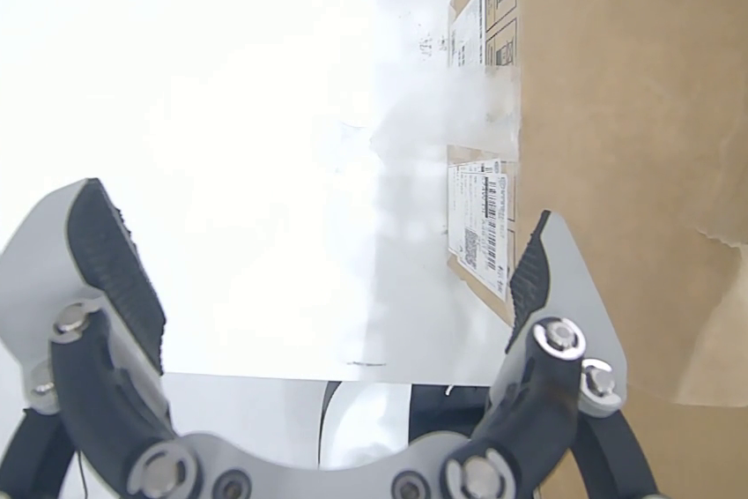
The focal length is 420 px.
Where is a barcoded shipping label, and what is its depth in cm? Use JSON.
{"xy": [478, 191], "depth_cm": 29.1}
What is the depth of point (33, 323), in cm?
8.4
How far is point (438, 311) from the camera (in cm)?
39.4
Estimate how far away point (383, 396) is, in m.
0.691
